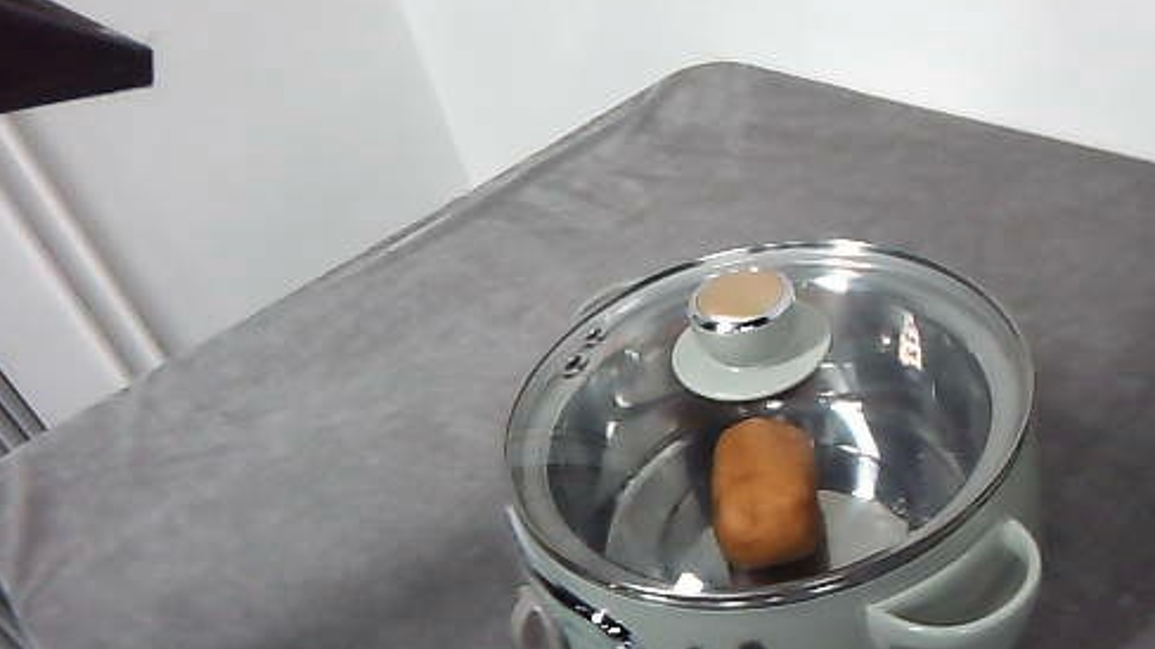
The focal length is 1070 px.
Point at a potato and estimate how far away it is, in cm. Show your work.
Position in the image: (765, 517)
Edges: (710, 499), (815, 487)
Size in pixels = sqrt((815 - 710)^2 + (499 - 487)^2) = 106 px
Actual size ≈ 5.0 cm
Distance from the camera = focal length * actual size / size in pixels = 1070 * 5.0 / 106 = 50.5 cm
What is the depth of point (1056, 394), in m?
0.650
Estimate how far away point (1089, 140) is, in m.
0.856
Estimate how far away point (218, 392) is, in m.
0.826
